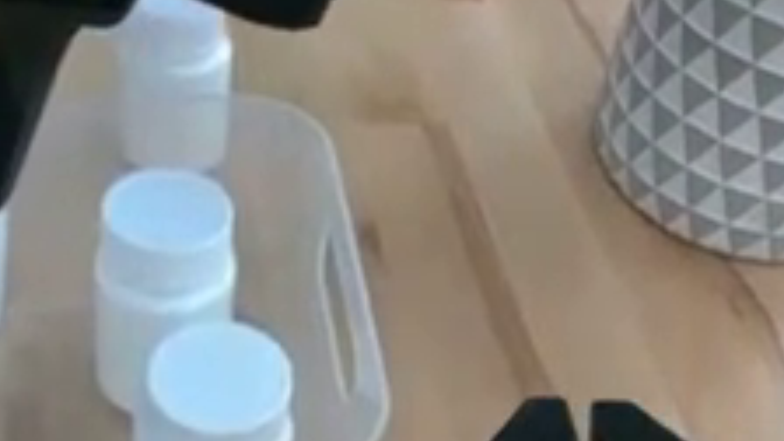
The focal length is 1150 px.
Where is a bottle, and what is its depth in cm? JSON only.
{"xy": [166, 271], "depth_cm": 30.6}
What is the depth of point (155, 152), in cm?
42.6
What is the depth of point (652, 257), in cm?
46.3
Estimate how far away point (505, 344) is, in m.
0.411
